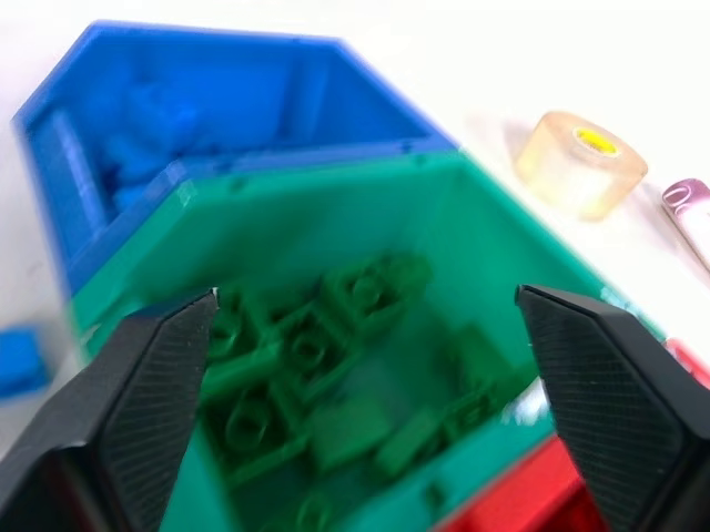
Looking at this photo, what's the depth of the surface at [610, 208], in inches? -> Approximately 15.5 in.
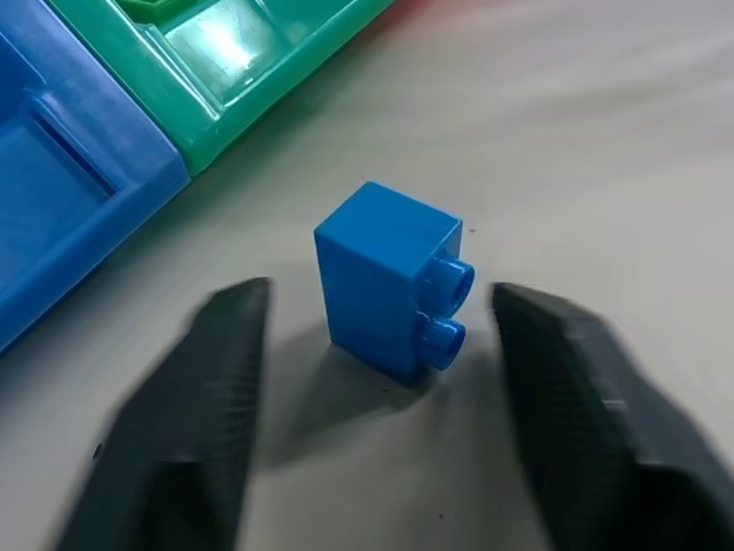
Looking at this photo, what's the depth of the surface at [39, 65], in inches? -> Approximately 4.2 in.
